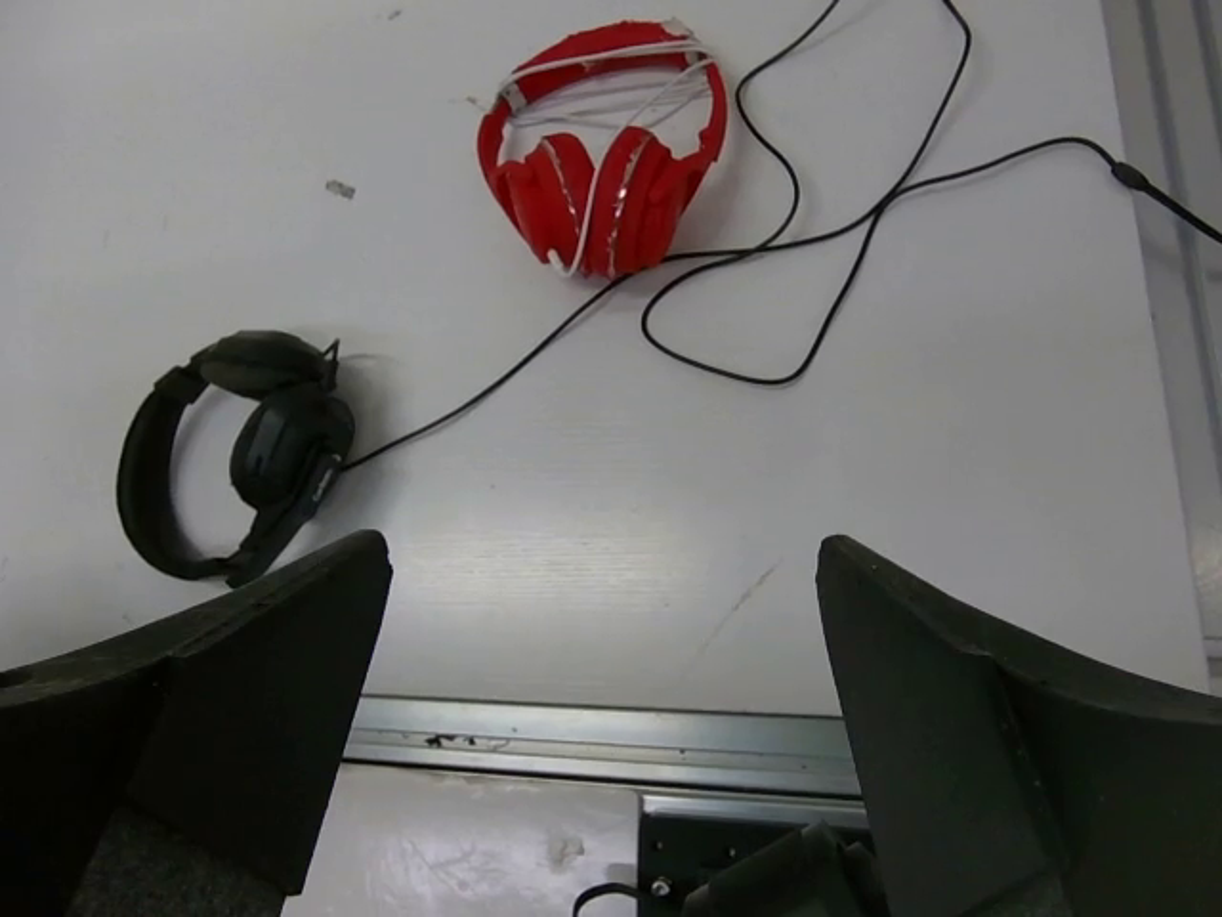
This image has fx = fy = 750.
- If one person said the red headphones is left of the dark earcup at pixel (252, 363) and another said the dark earcup is left of the red headphones, which claim would be right, the first claim or the second claim?
- The second claim.
- If a robot mixed up left and right and fetched what it thought was the right one of the red headphones and the dark earcup in this image, which would it bring, the dark earcup or the red headphones?
- The dark earcup.
- After mirroring the image top-to-bottom, which would appear higher, the dark earcup or the red headphones?
- The dark earcup.
